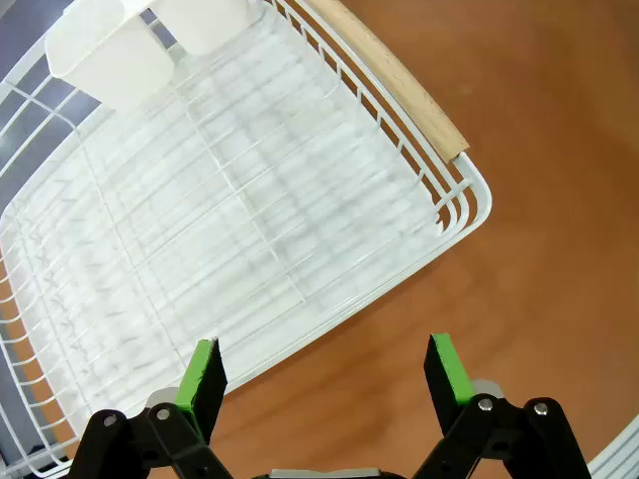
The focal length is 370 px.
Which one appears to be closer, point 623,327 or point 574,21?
point 623,327

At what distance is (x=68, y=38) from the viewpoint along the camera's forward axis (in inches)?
7.76

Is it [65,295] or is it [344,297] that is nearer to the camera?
[344,297]

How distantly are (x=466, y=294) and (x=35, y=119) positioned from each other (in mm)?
540

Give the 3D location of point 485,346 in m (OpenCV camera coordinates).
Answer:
(0.136, 0.087, 0.270)

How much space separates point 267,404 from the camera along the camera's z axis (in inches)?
11.24

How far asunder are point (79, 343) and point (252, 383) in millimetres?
195

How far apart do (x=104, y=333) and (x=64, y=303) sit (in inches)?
2.61

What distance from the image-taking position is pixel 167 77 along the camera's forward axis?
0.274 m

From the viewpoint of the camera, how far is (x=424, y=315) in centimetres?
27.9

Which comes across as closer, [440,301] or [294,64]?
[440,301]

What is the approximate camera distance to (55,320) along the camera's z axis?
32.1 cm

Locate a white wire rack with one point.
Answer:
[473,198]

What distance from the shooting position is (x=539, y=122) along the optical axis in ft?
0.932

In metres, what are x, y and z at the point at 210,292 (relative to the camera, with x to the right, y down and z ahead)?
(-0.093, 0.045, 0.302)

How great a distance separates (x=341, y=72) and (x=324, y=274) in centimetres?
17.7

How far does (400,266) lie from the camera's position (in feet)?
0.931

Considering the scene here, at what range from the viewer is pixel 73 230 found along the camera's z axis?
32.9 cm
